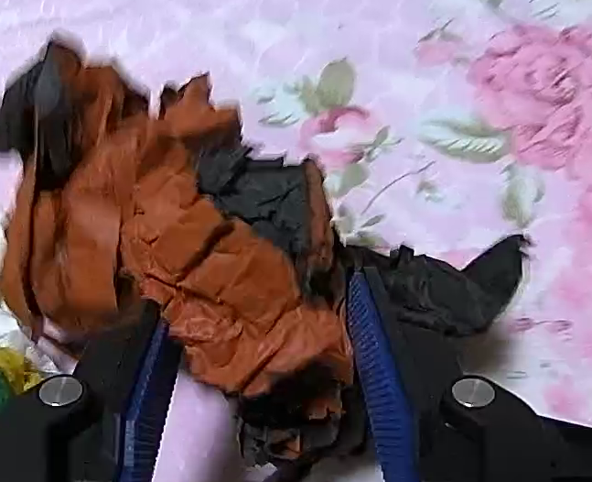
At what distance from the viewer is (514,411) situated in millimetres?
76

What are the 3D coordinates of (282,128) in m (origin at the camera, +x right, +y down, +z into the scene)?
(-0.005, -0.041, 0.204)

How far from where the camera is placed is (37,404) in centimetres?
7.5

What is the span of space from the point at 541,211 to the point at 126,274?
0.421 feet

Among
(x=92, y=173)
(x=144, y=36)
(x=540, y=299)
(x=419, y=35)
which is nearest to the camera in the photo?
(x=92, y=173)

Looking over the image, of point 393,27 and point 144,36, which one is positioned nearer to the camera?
point 393,27

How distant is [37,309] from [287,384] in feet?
0.20

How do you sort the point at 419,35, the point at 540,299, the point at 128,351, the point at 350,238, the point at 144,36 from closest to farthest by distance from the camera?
the point at 128,351 → the point at 540,299 → the point at 350,238 → the point at 419,35 → the point at 144,36

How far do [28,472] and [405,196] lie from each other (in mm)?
145

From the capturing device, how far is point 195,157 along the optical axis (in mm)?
124

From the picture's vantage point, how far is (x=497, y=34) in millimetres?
214

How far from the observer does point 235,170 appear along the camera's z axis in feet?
0.39

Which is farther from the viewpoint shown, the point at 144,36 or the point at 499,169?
the point at 144,36

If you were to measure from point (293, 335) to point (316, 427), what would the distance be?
2.6cm

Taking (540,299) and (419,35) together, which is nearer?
(540,299)

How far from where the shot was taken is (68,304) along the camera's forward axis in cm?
11.4

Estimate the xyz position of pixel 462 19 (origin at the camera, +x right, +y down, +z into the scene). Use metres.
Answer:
(0.073, -0.093, 0.222)

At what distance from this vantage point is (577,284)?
153mm

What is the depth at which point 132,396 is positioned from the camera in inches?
3.21

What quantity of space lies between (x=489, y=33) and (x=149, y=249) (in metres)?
0.18

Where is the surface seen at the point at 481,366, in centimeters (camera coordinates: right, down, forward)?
(5.1, 3.6, 14.8)

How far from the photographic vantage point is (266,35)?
9.25 inches

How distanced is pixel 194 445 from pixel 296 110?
125mm
